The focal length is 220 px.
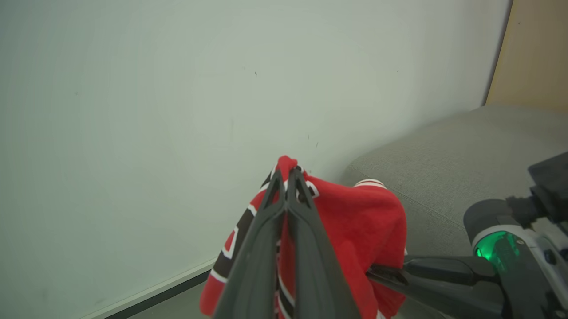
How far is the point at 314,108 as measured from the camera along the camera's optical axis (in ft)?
2.11

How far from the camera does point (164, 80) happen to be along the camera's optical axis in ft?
1.41

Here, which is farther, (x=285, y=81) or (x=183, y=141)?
(x=285, y=81)

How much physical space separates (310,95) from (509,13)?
1.32 metres

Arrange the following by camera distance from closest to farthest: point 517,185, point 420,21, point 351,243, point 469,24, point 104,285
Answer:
point 351,243, point 517,185, point 104,285, point 420,21, point 469,24

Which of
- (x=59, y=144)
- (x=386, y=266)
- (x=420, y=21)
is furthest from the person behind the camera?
(x=420, y=21)

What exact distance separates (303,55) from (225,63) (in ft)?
0.69

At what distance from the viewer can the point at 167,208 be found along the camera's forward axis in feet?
1.73

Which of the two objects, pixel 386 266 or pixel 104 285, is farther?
pixel 104 285

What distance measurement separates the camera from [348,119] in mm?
730

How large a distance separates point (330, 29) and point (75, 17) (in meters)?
0.55

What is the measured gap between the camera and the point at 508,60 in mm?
1002

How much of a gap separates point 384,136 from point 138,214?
0.87 m

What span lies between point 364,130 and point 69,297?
0.99 metres

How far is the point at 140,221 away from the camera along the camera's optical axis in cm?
50.4

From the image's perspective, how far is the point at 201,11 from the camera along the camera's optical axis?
0.42 metres

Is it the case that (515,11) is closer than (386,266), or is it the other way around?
(386,266)

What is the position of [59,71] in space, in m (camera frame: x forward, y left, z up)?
(0.343, 0.393, 0.170)

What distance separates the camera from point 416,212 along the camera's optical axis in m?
0.46

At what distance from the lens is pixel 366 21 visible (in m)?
0.62

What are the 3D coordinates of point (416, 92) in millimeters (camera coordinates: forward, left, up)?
(860, -534, 311)

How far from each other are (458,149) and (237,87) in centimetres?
61.9

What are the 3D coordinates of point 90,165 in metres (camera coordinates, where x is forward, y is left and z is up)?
(0.414, 0.396, 0.007)
